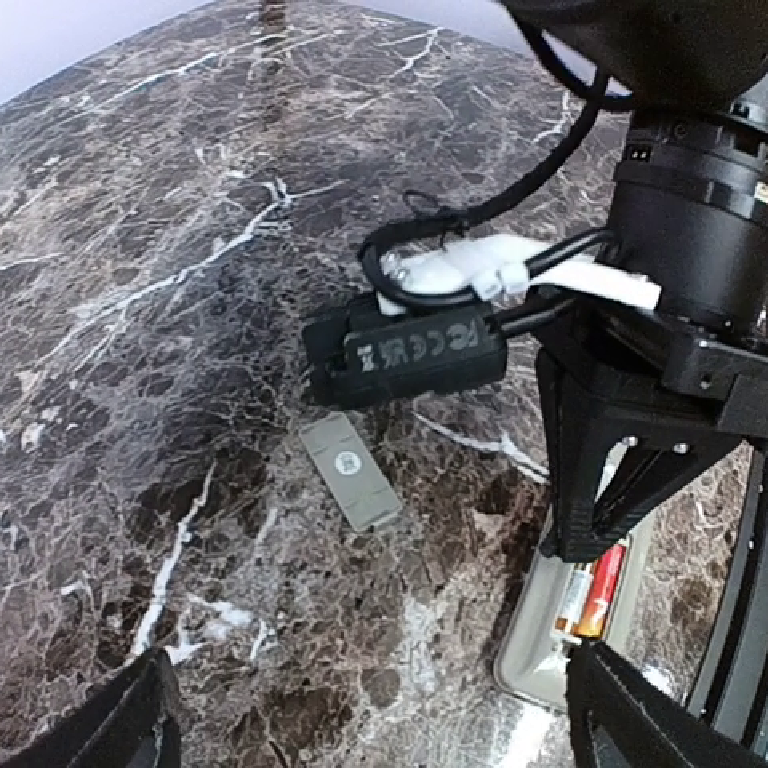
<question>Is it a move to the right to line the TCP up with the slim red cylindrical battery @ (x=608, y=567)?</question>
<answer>Yes</answer>
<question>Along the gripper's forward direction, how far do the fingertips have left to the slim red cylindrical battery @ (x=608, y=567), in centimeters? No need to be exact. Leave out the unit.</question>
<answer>9</answer>
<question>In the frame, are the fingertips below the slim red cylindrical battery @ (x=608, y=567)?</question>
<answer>Yes</answer>
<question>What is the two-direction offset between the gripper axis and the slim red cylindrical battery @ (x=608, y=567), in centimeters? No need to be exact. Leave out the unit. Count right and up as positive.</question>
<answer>[10, -6]</answer>
